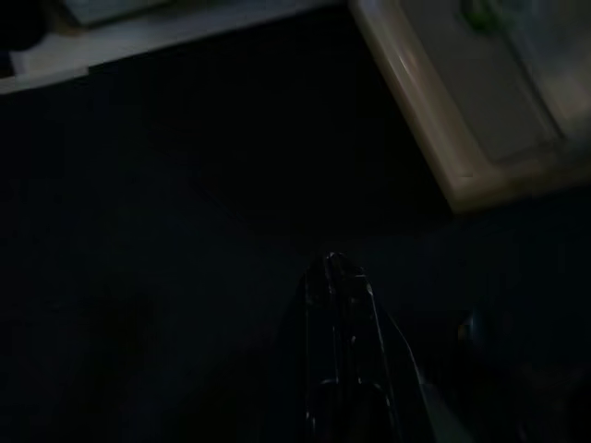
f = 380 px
* **the spot at pixel 339,344 depth:** 7.4 cm
* **more remote of the spot at pixel 348,268 and the spot at pixel 338,387:** the spot at pixel 348,268
* **farther from camera (the spot at pixel 369,293 vs the spot at pixel 395,402):** the spot at pixel 369,293
* **farther of the spot at pixel 315,264 and the spot at pixel 6,91:** the spot at pixel 6,91
* **point-to-point distance the spot at pixel 338,387–the spot at pixel 369,293:** 2.6 cm
